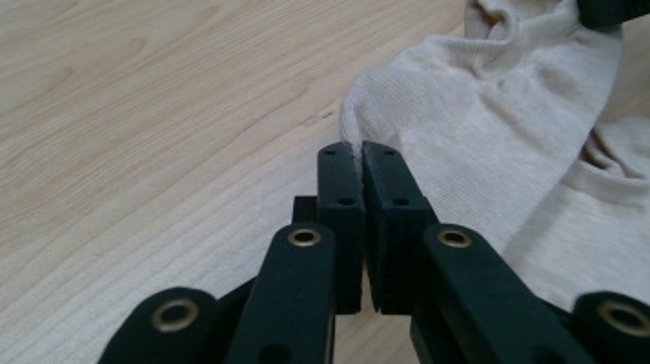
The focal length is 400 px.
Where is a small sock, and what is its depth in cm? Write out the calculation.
Position in the image: (485, 102)
Edges: (428, 37), (574, 157)
Apparent span = sqrt((574 - 428)^2 + (157 - 37)^2) = 189 px
True span ≈ 8.1 cm
Depth = focal length * true span / apparent span = 400 * 8.1 / 189 = 17.1 cm
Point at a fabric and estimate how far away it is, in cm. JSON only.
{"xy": [578, 193], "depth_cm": 16.7}
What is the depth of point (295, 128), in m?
0.20
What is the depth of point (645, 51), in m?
0.23
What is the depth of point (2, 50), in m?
0.23
